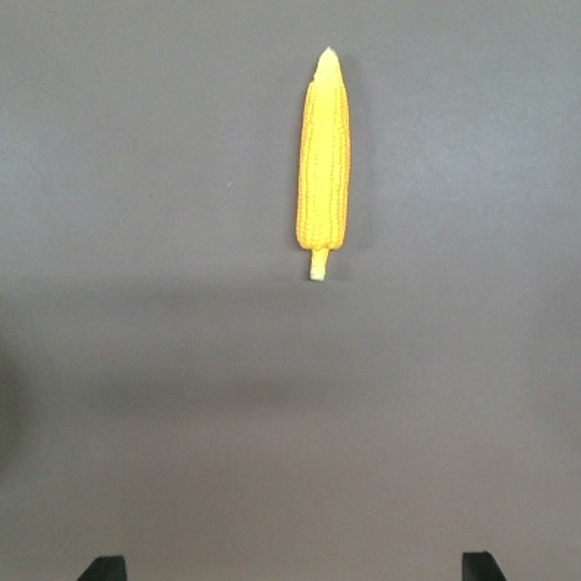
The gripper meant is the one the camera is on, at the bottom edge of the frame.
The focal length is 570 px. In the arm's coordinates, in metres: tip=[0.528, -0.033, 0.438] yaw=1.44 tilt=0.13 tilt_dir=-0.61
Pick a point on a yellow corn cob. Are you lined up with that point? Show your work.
Yellow corn cob: pixel (322, 161)
Going straight down, the gripper lands at: (345, 311)
Gap right in the picture ≈ -0.017 m
Gap up in the picture ≈ 0.147 m
Picture right, in the arm's axes = (cos(yaw), sin(yaw)) = (cos(1.44), sin(1.44)) = (0.130, 0.991)
Picture up, in the arm's axes = (-sin(yaw), cos(yaw)) = (-0.991, 0.130)
Move = gap right × picture right + gap up × picture up = -0.017 × (0.130, 0.991) + 0.147 × (-0.991, 0.130) = (-0.148, 0.002) m
New position = tip + move = (0.528, -0.033) + (-0.148, 0.002) = (0.380, -0.031) m
Length of the move = √((-0.148)² + 0.002²) = 0.148 m
Lined up (within 0.02 m)? 0.148 ≥ 0.02, so no
